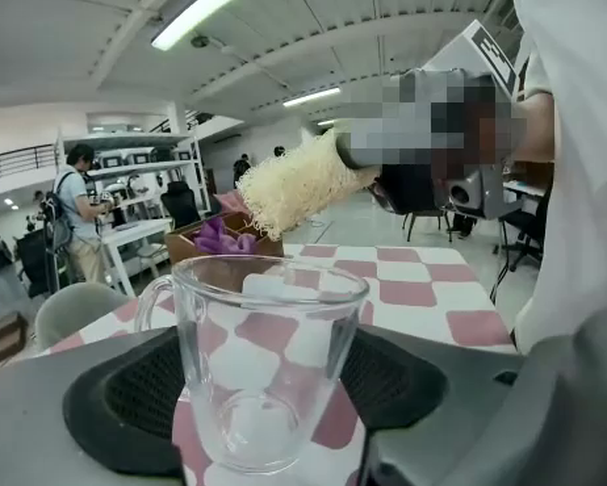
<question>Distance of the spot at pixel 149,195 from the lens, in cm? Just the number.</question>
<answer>202.8</answer>
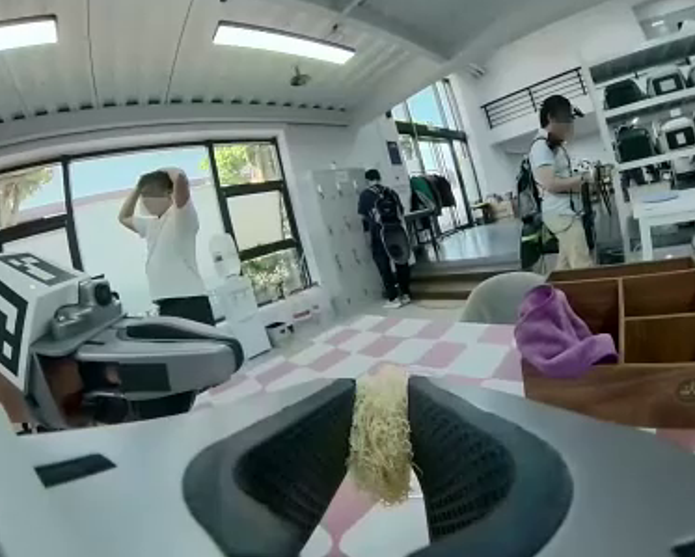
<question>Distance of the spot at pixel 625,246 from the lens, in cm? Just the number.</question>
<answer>151.0</answer>
